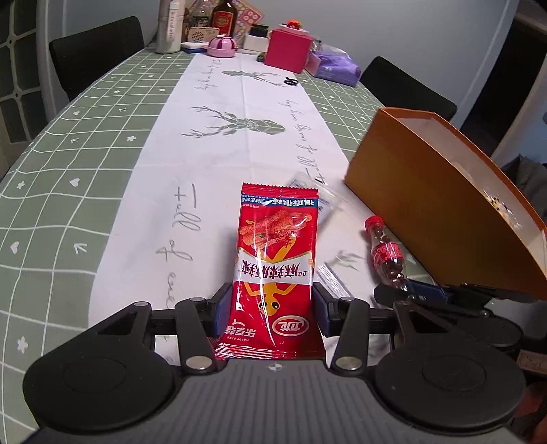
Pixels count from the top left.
depth from camera for the red foil snack packet @ (275, 270)
[mm]
Answer: 154
Distance from the red foil snack packet @ (275, 270) to point (398, 28) in mm?
Answer: 1221
Point (386, 199) — depth in mm?
Answer: 285
Find the distance between point (428, 35) and the camera. [mm]
Answer: 766
